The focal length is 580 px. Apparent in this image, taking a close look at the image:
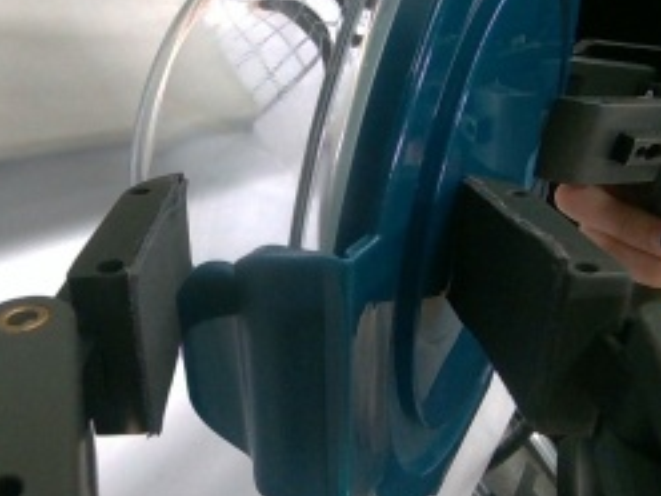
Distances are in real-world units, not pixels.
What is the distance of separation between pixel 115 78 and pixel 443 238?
1.012ft

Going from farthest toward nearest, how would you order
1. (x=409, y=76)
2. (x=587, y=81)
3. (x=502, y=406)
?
(x=502, y=406) > (x=587, y=81) > (x=409, y=76)

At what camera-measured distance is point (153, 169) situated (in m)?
0.14

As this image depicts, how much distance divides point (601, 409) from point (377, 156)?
4.8cm

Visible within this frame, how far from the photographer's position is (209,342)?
0.10 meters

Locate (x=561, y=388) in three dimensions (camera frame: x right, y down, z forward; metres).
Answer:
(0.033, 0.020, 0.086)

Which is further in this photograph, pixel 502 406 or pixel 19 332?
pixel 502 406

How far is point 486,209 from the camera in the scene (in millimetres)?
101

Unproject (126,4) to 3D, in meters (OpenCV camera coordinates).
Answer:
(-0.148, -0.176, 0.403)

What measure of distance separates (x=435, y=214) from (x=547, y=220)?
18 mm

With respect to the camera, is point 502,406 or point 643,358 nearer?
point 643,358

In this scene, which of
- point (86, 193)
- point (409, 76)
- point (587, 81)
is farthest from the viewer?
point (86, 193)

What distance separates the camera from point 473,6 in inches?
3.87

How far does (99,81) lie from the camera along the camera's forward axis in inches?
13.45

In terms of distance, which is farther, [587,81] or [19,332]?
[587,81]

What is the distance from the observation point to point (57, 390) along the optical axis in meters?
0.06

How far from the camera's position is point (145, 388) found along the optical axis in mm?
80

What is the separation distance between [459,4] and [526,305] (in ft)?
0.16

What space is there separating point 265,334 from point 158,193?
0.107 feet

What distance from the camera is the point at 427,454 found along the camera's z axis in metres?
0.15

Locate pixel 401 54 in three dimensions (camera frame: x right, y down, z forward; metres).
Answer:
(0.011, -0.030, 0.090)

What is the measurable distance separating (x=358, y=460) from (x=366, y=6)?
76 millimetres

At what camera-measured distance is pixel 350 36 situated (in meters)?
0.10
